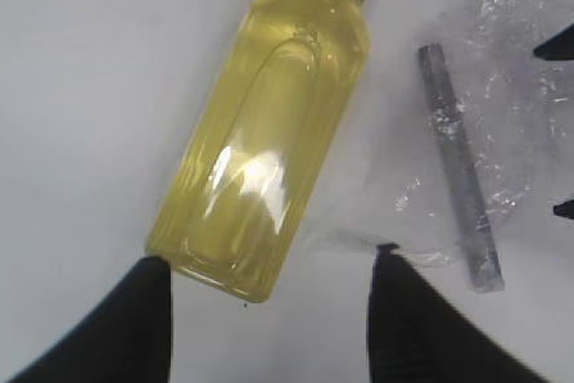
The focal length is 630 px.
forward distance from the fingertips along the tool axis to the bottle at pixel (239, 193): 0.14 metres
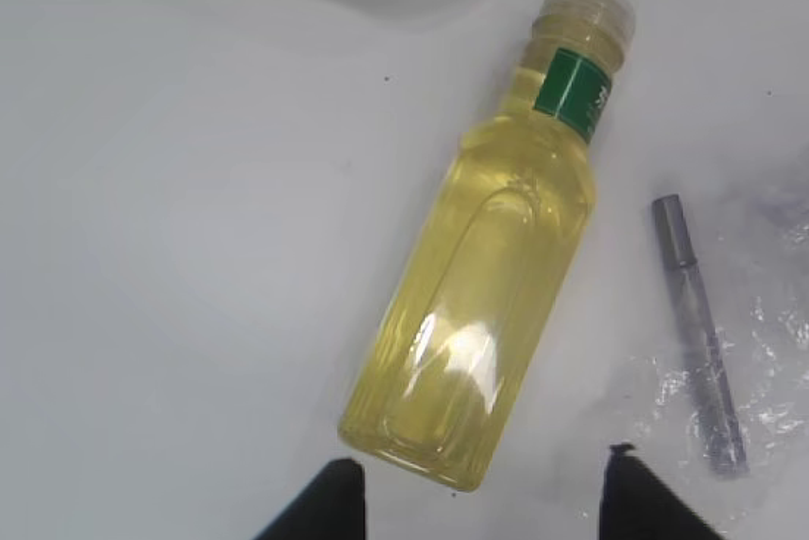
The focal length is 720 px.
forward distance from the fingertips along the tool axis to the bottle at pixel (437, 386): 0.14 metres
